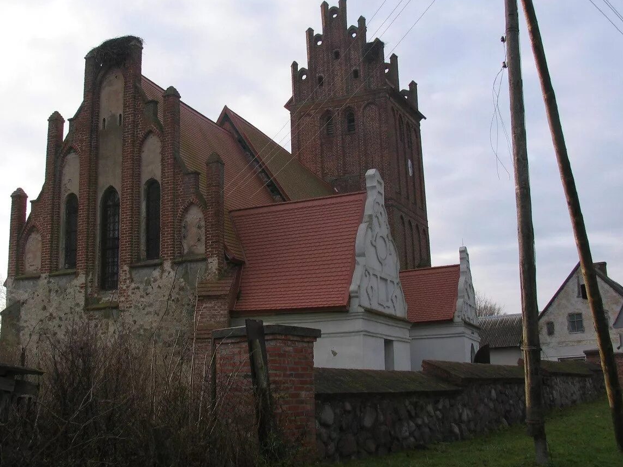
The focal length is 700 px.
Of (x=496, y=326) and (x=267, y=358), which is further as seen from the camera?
(x=496, y=326)

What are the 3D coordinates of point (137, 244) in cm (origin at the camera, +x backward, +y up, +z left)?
(-1878, -29, 466)

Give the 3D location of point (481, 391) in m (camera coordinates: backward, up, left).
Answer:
(-12.52, -2.81, -3.02)

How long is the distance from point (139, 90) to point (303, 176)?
11.5 metres

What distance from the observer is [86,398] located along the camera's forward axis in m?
5.82

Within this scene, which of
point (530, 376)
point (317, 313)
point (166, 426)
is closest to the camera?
point (166, 426)

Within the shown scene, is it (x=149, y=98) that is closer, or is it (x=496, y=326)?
(x=149, y=98)

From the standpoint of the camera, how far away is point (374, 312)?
17.5m

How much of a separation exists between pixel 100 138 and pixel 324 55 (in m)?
18.3

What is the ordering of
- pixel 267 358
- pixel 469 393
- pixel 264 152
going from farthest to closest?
1. pixel 264 152
2. pixel 469 393
3. pixel 267 358

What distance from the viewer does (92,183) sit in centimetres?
1976

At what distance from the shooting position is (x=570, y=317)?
142 feet

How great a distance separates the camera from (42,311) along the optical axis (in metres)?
19.4

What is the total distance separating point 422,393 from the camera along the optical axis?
10247 millimetres

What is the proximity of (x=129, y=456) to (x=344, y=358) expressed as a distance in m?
11.3

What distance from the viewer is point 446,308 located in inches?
951

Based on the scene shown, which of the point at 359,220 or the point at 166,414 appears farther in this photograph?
the point at 359,220

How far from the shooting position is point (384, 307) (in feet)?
61.0

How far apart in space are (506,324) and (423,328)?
997 inches

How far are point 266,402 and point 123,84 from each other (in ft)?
50.2

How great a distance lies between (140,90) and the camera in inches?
775

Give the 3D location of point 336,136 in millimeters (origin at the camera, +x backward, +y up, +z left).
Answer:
(-35378, 4866, -1248)

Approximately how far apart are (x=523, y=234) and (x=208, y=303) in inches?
362
